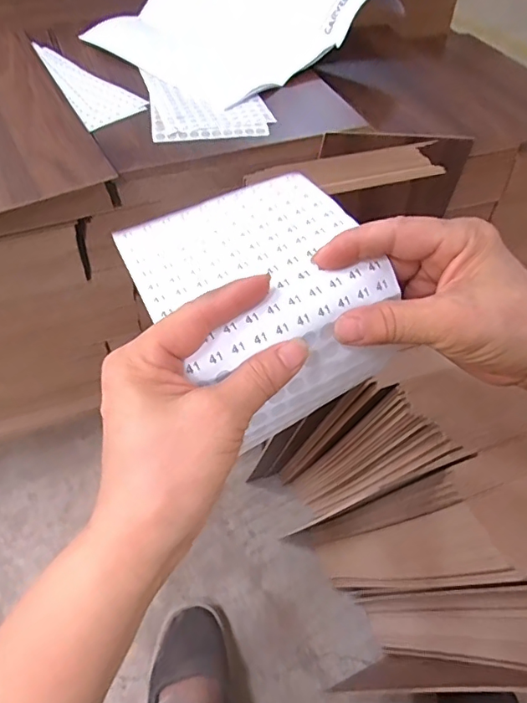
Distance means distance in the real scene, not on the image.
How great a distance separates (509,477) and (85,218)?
459 millimetres

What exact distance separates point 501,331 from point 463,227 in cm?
5.5

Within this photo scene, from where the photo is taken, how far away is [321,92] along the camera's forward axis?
628mm

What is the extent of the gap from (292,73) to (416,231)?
20.41 inches

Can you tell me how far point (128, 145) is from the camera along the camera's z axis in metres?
0.53

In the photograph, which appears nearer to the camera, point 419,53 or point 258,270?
point 258,270

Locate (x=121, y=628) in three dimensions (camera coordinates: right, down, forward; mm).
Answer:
(-56, 109, 199)

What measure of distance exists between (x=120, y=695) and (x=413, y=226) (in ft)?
2.06

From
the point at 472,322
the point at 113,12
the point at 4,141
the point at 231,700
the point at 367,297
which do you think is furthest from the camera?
the point at 113,12

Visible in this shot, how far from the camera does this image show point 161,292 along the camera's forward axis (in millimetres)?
267

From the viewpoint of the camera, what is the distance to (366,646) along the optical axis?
25.00 inches

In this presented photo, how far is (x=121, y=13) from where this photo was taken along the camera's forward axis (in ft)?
2.46

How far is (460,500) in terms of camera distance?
1.088ft

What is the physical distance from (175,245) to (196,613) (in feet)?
1.69

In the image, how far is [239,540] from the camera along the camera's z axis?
2.367 feet

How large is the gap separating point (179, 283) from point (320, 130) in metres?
0.38

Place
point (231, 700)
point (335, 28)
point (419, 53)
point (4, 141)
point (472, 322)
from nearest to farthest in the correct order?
point (472, 322) < point (4, 141) < point (231, 700) < point (335, 28) < point (419, 53)

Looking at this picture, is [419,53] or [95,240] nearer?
[95,240]

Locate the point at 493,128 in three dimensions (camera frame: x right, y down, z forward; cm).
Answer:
(30.7, -29.8, 67.6)

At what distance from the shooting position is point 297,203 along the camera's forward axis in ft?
1.00

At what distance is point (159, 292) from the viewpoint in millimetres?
267

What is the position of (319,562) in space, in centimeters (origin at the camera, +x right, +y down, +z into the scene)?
(7.6, 28.5, 68.3)

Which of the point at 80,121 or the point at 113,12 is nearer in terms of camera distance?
the point at 80,121
